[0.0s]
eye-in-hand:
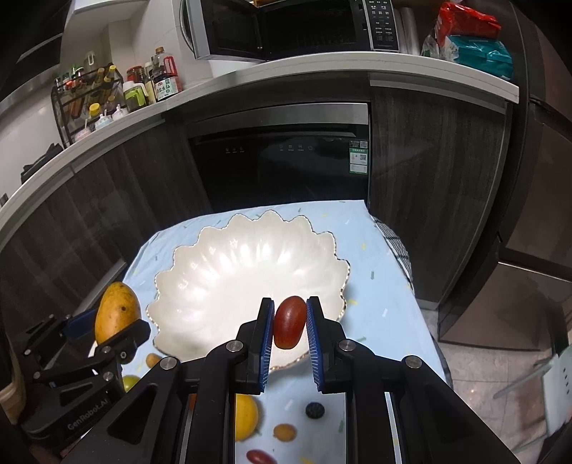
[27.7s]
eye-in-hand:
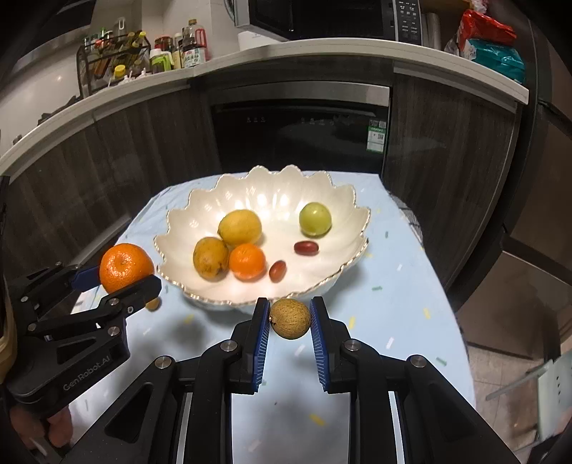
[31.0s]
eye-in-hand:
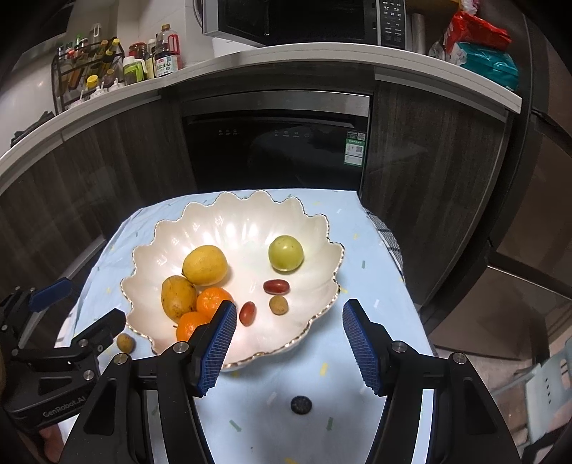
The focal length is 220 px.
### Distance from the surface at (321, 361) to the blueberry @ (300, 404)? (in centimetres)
5.7

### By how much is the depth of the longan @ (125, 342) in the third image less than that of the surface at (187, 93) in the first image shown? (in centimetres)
27.2

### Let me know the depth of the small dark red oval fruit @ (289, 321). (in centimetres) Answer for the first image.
10.8

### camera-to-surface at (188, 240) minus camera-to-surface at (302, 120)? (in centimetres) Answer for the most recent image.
-13.2

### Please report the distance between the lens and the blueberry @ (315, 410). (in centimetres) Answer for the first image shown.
18.8

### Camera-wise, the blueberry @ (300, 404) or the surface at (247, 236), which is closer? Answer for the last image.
blueberry @ (300, 404)

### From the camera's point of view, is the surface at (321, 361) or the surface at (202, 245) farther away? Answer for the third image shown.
surface at (202, 245)

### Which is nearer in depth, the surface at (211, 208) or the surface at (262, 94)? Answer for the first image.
surface at (262, 94)

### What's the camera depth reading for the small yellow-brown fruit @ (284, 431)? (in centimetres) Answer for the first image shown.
16.8

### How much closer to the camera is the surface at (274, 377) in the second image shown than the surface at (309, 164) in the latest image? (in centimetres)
34.9

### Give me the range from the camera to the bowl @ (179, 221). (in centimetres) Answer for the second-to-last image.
30.5

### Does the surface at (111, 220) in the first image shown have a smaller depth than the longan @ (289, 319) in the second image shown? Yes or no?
No.

